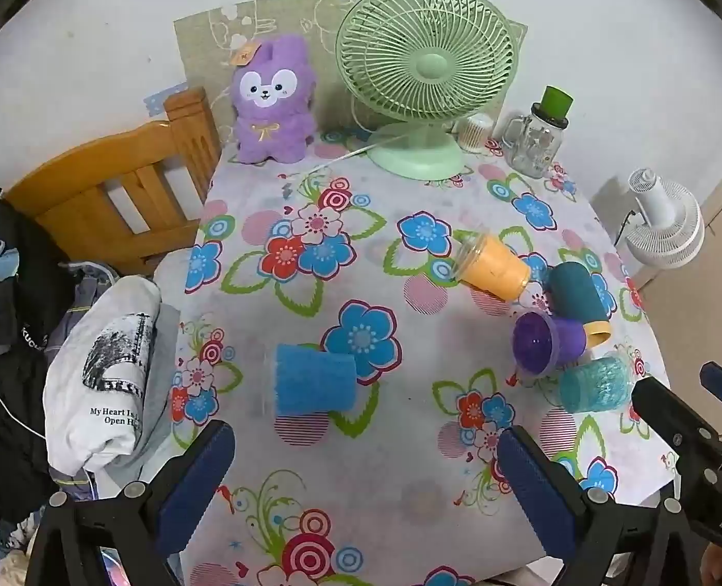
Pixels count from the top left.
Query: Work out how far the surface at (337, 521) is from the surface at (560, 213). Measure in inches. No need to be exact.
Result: 23 in
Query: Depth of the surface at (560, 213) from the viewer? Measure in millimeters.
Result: 485 mm
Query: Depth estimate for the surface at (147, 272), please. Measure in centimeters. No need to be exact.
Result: 75 cm
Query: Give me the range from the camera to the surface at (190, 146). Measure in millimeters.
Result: 484 mm
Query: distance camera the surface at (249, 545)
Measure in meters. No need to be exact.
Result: 0.22 m
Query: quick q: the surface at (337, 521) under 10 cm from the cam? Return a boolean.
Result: False
